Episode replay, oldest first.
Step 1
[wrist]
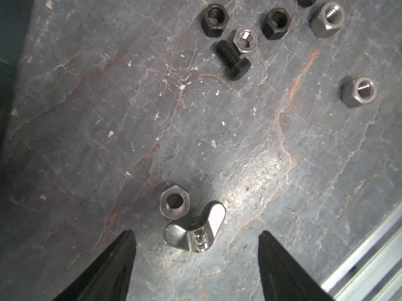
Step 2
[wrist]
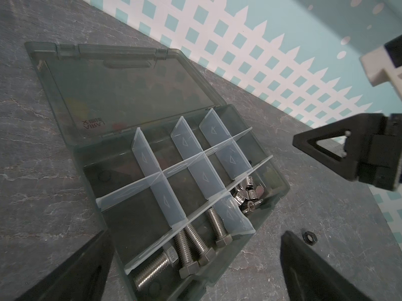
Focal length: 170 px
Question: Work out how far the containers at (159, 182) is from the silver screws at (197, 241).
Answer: 9.0 centimeters

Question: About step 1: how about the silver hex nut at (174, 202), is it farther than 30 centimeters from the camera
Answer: no

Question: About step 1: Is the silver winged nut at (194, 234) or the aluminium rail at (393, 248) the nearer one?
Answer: the silver winged nut

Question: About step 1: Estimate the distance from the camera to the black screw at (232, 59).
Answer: 14.0 centimeters

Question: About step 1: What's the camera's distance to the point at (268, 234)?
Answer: 9.1 centimeters

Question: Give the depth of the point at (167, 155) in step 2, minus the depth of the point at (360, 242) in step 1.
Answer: 11.2 centimeters

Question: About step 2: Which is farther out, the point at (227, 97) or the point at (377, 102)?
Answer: the point at (377, 102)

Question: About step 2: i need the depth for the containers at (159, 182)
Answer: 21.4 centimeters

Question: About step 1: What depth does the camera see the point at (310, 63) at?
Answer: 16.3 centimeters

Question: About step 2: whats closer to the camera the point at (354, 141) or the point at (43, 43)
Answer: the point at (354, 141)

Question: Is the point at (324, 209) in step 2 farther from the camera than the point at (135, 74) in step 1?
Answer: yes

